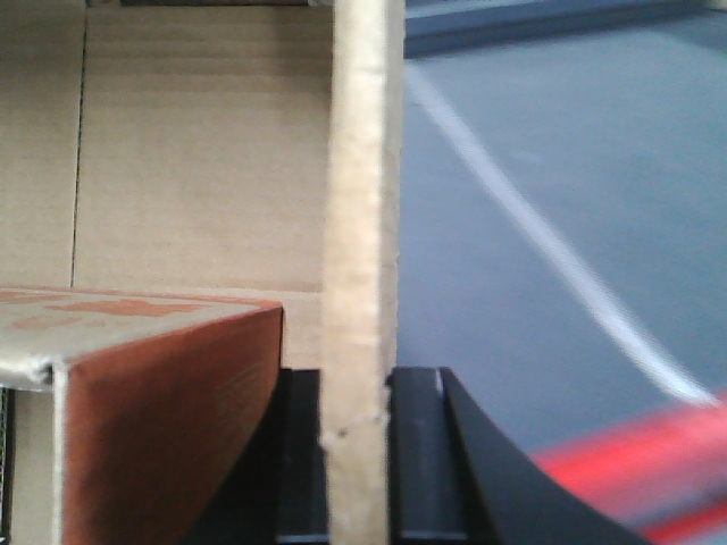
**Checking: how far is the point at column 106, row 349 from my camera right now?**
11.0 cm

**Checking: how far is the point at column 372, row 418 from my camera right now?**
7.8 cm

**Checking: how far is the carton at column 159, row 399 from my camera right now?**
12.1 cm

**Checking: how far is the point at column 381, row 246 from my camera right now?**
8.2 cm

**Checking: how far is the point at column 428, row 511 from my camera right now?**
7.2 cm

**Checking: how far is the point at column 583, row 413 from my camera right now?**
53.7 cm

